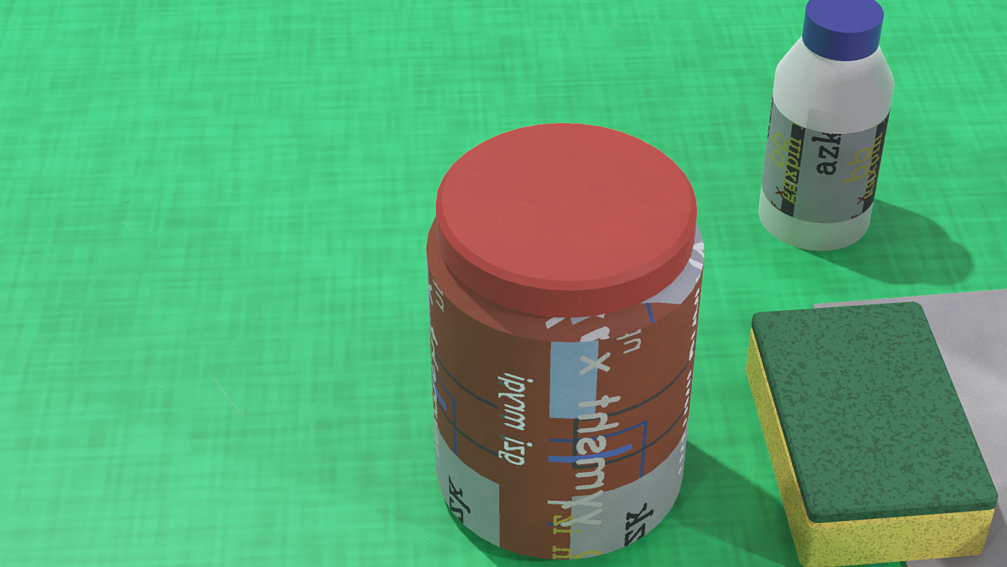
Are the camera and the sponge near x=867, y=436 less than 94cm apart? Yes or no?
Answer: yes
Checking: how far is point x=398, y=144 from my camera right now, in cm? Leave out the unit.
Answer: 77.5
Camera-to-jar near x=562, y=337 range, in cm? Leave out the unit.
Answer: 52.2
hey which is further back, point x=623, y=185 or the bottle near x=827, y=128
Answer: bottle near x=827, y=128
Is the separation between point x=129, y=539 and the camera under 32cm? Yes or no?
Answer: no
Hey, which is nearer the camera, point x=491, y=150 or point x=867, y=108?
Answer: point x=491, y=150
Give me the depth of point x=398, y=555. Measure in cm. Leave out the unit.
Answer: 60.1
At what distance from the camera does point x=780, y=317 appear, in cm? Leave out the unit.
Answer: 64.2
